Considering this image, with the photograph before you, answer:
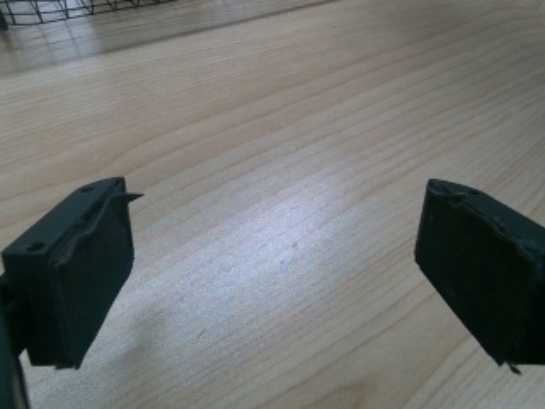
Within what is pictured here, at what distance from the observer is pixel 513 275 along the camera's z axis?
0.073m

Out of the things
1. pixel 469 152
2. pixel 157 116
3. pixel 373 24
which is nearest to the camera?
pixel 157 116

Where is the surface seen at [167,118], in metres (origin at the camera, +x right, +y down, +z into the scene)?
(-0.051, -0.041, 0.176)

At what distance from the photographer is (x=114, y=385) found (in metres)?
0.113

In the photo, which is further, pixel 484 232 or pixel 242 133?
pixel 242 133

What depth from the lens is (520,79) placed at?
24.9 cm

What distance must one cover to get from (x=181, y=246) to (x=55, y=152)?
71 millimetres

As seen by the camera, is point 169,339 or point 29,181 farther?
point 29,181

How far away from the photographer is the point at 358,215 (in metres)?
0.166

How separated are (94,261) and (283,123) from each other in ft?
0.425

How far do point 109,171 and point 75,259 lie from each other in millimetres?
93

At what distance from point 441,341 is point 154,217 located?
4.76 inches

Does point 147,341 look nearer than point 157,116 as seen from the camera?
Yes

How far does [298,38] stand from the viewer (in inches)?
9.04

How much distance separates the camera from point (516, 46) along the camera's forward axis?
0.894ft

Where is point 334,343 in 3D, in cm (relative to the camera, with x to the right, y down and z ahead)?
(2.2, 5.0, 13.4)

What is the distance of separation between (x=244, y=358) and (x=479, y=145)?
6.67 inches

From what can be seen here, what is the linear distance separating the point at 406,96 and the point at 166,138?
0.458 feet

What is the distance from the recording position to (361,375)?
130mm

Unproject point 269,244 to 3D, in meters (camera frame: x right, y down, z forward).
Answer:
(-0.001, 0.016, 0.150)

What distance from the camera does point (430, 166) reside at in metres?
0.191

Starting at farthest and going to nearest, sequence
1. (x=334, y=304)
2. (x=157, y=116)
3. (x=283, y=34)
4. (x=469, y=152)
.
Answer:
(x=283, y=34) → (x=469, y=152) → (x=157, y=116) → (x=334, y=304)

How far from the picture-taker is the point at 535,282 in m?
0.069
